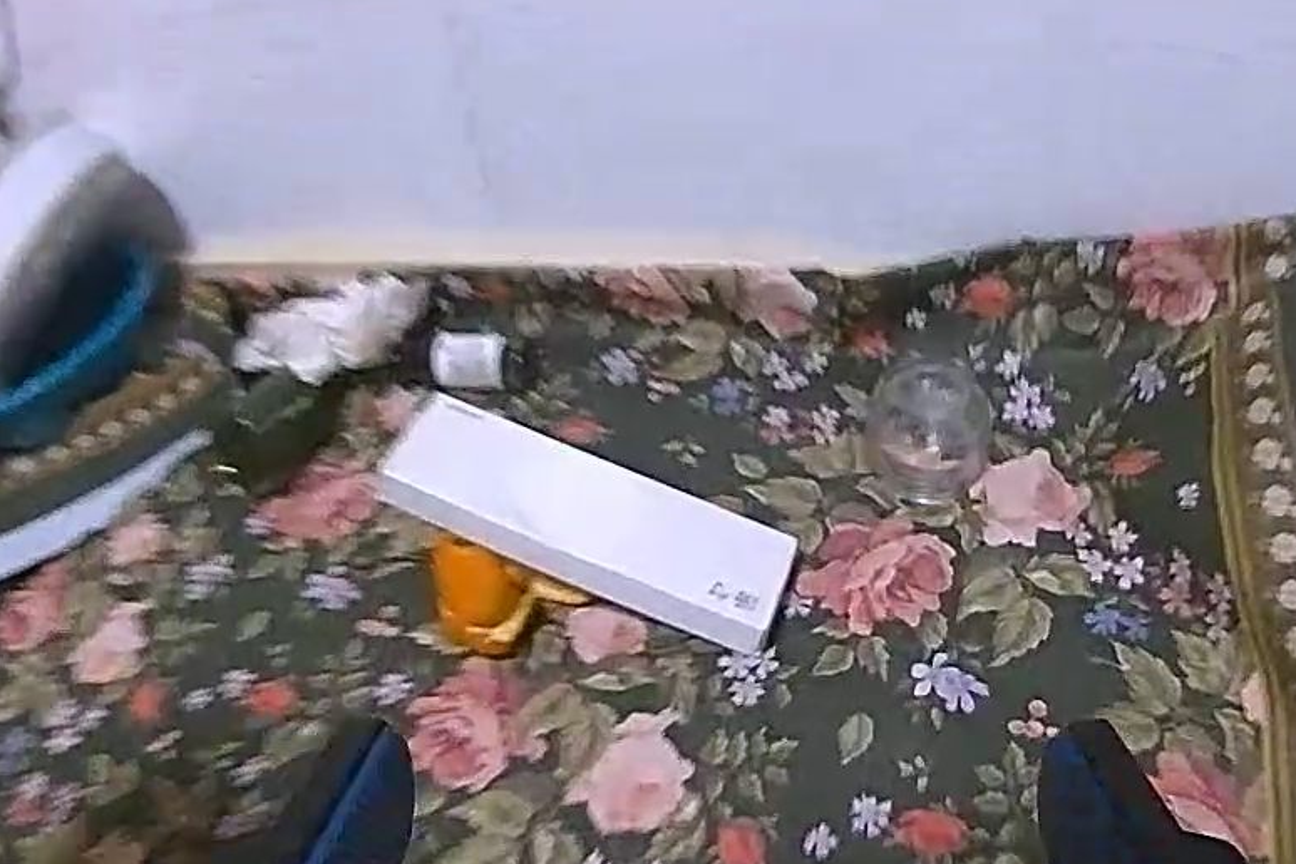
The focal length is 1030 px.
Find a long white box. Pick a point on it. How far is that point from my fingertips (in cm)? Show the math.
Where the fingertips would meet: at (728, 757), depth: about 12.9 cm
Long white box: at (583, 521), depth: about 36.6 cm
Ahead = object depth - fingertip depth = 36.6 - 12.9 = 23.7 cm
Right of the fingertips: about -5.0 cm
Down from the fingertips: about -1.9 cm
Distance = sqrt(ahead^2 + right^2 + down^2) = sqrt(23.7^2 + (-5.0)^2 + (-1.9)^2) = 24.3 cm
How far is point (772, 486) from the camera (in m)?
0.427
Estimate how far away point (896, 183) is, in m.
0.464
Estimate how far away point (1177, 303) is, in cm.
42.2
